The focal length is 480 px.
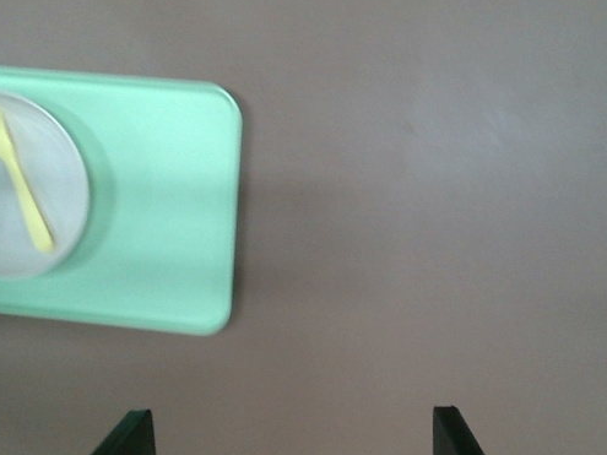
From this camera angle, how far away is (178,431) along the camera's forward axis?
0.556 metres

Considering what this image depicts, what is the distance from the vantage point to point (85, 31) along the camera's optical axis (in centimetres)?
50.1

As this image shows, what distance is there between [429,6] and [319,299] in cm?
31.6

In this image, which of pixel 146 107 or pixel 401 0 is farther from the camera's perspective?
pixel 146 107

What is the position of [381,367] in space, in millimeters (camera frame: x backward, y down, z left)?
(-517, 155, -87)

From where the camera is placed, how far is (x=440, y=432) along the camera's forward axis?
0.133 metres

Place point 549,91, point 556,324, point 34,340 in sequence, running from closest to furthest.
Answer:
point 549,91, point 556,324, point 34,340

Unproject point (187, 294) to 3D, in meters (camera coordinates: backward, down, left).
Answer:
(-0.527, 0.075, 0.128)

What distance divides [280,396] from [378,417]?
11.4cm

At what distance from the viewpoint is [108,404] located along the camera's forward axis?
561 mm

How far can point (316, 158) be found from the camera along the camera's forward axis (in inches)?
19.41

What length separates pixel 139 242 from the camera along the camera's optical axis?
52.5 centimetres

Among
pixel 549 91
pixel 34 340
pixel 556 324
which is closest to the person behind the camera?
pixel 549 91

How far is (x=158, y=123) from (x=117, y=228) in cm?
12.4

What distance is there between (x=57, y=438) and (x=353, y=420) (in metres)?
0.360

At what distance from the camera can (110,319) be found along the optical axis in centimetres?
54.3

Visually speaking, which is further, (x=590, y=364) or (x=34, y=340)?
(x=34, y=340)

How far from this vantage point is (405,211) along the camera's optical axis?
490mm

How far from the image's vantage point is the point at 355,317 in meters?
0.513

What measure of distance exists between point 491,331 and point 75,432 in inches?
19.68

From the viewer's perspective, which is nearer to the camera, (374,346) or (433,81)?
(433,81)

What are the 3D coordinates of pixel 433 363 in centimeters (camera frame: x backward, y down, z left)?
(-51.0, 15.0, -14.3)

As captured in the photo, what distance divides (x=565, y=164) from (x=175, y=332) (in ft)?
1.484
